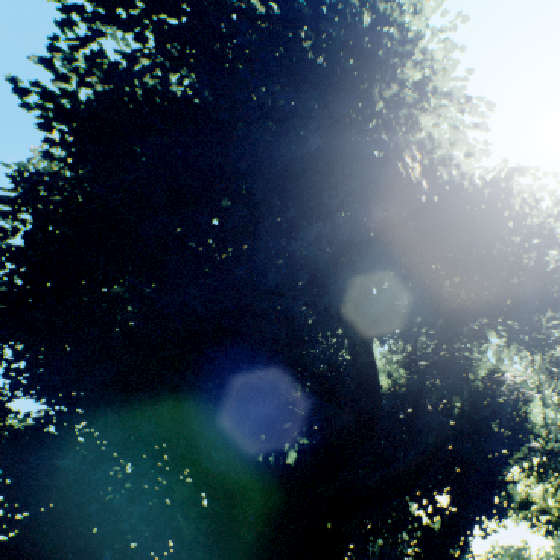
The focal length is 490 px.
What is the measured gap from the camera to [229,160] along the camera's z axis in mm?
12123

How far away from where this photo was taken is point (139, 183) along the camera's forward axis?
17.4 metres

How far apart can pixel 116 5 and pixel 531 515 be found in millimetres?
57100

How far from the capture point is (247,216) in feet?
43.7

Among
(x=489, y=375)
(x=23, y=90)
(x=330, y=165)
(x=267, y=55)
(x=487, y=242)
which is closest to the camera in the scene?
(x=267, y=55)

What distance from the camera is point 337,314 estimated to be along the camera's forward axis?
15948 mm

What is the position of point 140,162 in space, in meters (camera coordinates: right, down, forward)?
(-4.04, -3.35, 15.64)

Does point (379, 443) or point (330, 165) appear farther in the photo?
point (379, 443)

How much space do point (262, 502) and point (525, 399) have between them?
12885 millimetres

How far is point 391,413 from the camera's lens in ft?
69.6

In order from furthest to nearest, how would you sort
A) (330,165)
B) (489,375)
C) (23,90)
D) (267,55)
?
1. (489,375)
2. (23,90)
3. (330,165)
4. (267,55)

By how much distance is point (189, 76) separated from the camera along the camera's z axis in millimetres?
16718

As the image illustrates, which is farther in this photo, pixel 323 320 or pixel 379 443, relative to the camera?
pixel 379 443

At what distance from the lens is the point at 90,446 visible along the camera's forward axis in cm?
1594

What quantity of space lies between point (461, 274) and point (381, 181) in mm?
4614

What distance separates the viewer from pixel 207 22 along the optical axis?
12.2m

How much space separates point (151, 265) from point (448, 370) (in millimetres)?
11338

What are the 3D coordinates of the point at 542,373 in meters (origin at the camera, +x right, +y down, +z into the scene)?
(9.25, 3.30, 16.02)

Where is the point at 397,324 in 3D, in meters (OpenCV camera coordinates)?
(4.94, 1.94, 19.80)

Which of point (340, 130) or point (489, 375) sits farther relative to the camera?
point (489, 375)

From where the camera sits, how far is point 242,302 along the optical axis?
681 inches

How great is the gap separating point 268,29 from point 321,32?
1307 millimetres

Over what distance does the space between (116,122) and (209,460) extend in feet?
34.6
